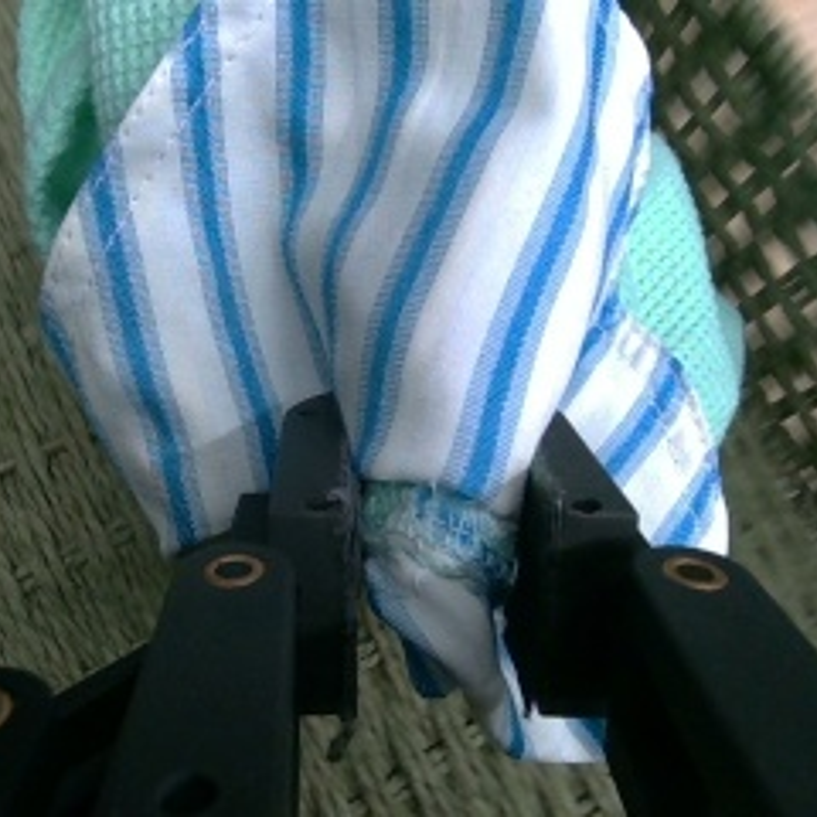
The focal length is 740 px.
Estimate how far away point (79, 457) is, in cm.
17.0
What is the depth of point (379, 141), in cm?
8.7
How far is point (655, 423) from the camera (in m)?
0.096
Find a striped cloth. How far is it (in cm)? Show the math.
Position in the image: (345, 229)
Edges: (125, 118), (716, 469)
Apparent span = √((716 - 125)² + (469 - 118)²) = 687 px
Physical span ≈ 8.8 cm
Depth = focal length × physical span / apparent span = 740 × 8.8 / 687 = 9.5 cm
